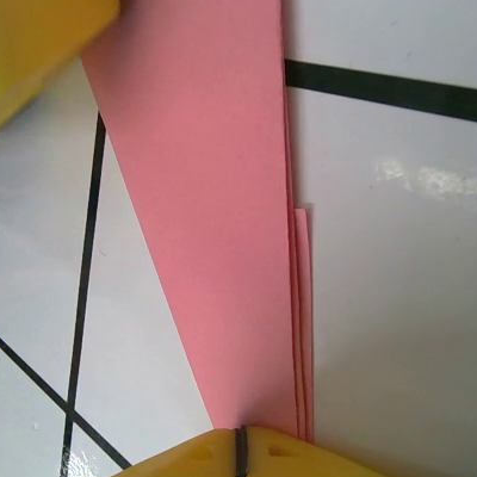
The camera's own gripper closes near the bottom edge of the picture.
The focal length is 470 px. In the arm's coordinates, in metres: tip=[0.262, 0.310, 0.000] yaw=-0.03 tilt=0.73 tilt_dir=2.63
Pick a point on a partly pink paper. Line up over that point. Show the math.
Partly pink paper: pixel (185, 72)
Going straight down, the gripper lands at: (252, 449)
Offset right in the picture ≈ -0.012 m
Offset up in the picture ≈ 0.074 m
Picture right, in the arm's axes = (cos(yaw), sin(yaw)) = (cos(-0.03), sin(-0.03)) = (1.000, -0.030)
Picture up, in the arm's axes = (-sin(yaw), cos(yaw)) = (0.030, 1.000)
Move = offset right × picture right + offset up × picture up = -0.012 × (1.000, -0.030) + 0.074 × (0.030, 1.000) = (-0.010, 0.074) m
Target = tip + move = (0.262, 0.310) + (-0.010, 0.074) = (0.252, 0.384) m
Length of the move = √((-0.010)² + 0.074²) = 0.075 m
Lined up to begin with (within 0.02 m)? 0.075 ≥ 0.02, so no
